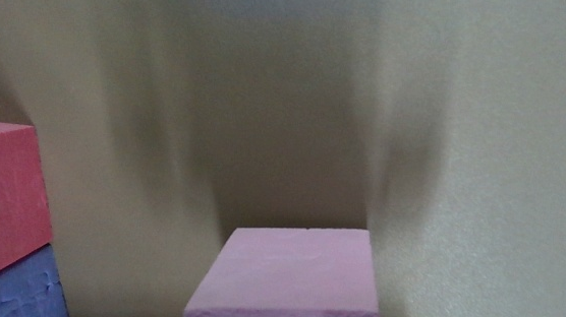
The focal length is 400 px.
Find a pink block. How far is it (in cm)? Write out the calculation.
Position in the image: (19, 214)
Edges: (20, 125), (20, 258)
Span in pixels = 258 - 125 = 133 px
True span ~ 6.3 cm
Distance = focal length * true span / span in pixels = 400 * 6.3 / 133 = 18.9 cm
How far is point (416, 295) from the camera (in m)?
0.185
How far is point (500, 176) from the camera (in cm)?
16.4
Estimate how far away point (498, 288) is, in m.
0.178
